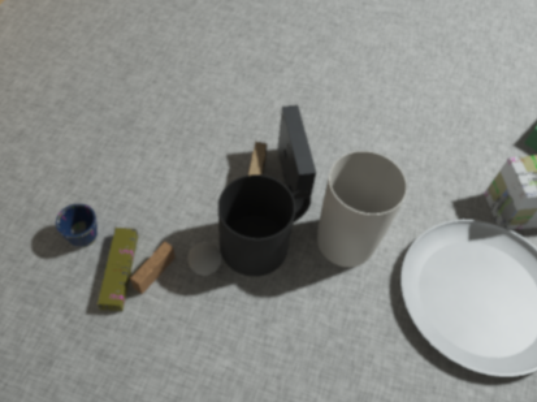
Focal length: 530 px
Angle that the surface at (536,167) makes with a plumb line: 90 deg
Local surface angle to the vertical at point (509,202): 0 deg
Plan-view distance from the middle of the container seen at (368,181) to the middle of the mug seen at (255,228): 12.9 centimeters
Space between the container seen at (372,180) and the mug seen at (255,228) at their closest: 1.6 centimeters
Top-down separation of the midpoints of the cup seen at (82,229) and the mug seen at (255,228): 23.2 centimeters
